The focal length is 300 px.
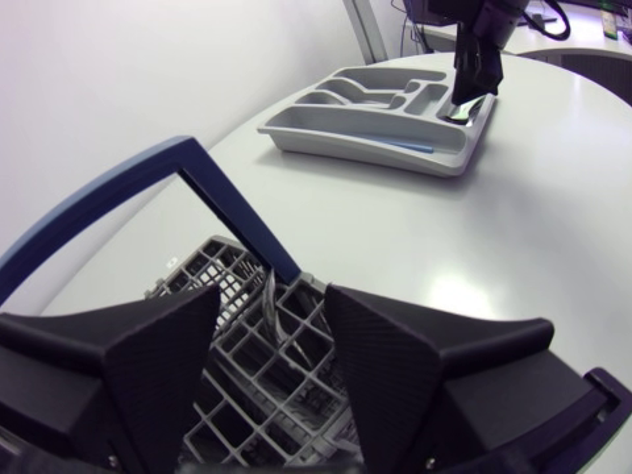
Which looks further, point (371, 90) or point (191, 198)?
point (371, 90)

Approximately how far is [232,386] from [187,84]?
0.694 m

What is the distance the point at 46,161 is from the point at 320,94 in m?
0.576

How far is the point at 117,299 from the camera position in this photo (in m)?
0.379

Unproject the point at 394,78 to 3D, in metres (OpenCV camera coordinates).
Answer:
(0.172, -0.320, 0.540)

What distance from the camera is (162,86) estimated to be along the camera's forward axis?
1.805ft

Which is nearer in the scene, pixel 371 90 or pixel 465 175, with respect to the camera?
pixel 465 175

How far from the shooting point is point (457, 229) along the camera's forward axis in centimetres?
28.2

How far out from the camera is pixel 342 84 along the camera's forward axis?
1.844 feet

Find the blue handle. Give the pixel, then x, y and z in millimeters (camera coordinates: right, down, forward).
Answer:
(146, 163), at (-52, -23, 80)

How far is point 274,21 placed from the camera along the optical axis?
0.725 meters

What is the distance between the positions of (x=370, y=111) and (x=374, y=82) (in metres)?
0.220

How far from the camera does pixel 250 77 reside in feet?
2.385

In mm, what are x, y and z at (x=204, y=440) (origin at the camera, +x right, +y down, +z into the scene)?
(-44, 91, 102)

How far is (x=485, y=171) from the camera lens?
12.62 inches

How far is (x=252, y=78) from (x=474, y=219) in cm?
70.3

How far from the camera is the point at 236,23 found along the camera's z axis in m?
0.634

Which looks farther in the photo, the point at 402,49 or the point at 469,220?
the point at 402,49
